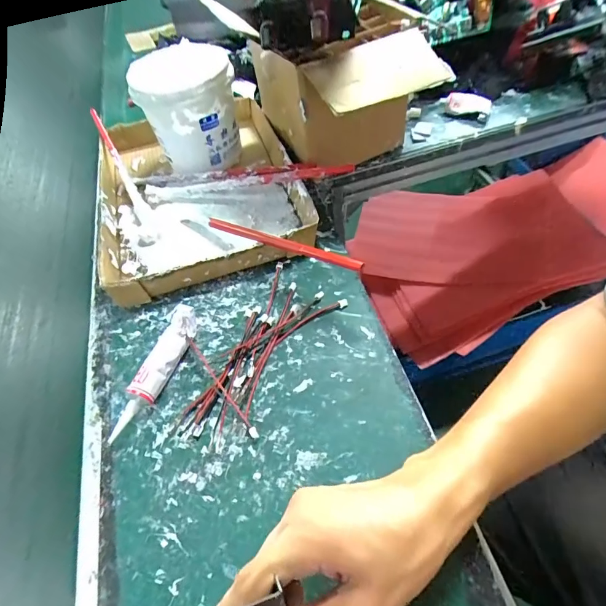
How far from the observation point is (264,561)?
0.202 m

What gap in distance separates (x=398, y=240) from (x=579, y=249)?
15.33 inches

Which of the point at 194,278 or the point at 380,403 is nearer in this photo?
the point at 380,403

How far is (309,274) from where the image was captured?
16.33 inches

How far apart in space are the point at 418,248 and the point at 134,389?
80.0 cm

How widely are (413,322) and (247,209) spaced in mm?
540

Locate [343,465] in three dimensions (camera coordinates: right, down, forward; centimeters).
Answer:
(3.2, 12.8, 30.5)

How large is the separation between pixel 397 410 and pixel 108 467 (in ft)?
0.810

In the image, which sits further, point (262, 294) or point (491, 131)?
point (491, 131)

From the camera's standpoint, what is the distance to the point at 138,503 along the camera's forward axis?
12.02 inches

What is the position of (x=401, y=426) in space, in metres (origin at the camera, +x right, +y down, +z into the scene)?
(0.081, 0.102, 0.321)

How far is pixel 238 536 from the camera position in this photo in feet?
0.936

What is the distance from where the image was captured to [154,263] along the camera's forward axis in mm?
448

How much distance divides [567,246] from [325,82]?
0.736 meters

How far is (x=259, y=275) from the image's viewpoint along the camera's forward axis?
42.5 centimetres

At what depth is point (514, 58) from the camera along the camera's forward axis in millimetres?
526

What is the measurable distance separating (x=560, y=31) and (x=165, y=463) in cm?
68.9

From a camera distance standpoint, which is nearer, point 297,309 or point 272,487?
point 272,487

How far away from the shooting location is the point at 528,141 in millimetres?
544

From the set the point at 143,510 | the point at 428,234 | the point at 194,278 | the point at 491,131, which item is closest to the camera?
the point at 143,510

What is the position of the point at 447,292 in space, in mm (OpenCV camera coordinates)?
(329, -23, 884)

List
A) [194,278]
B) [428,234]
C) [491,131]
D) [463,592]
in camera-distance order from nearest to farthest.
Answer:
[463,592]
[194,278]
[491,131]
[428,234]

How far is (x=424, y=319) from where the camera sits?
873mm
